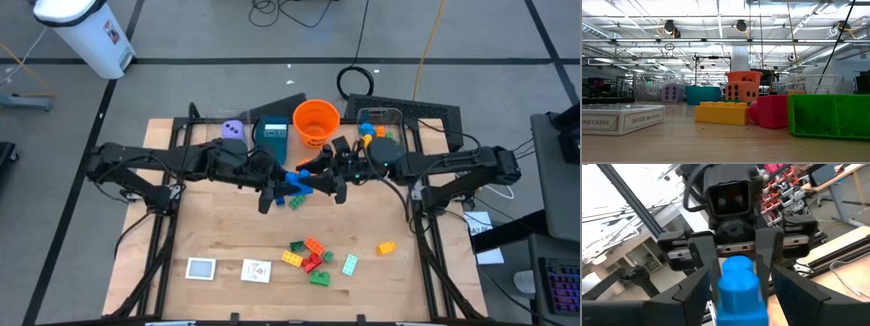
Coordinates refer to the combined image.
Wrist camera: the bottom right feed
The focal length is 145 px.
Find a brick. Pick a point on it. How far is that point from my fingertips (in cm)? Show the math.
Where the fingertips would meet: at (740, 270), depth ≈ 10.9 cm
Brick: at (738, 282), depth ≈ 8.9 cm
Ahead = object depth - fingertip depth = 8.9 - 10.9 = -2.0 cm
Right of the fingertips ≈ -0.3 cm
Down from the fingertips ≈ 0.4 cm
Distance = √(ahead² + right² + down²) = √((-2.0)² + (-0.3)² + 0.4²) = 2.1 cm
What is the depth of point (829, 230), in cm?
224.0
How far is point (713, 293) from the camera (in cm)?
13.4
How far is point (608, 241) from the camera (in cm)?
403.2
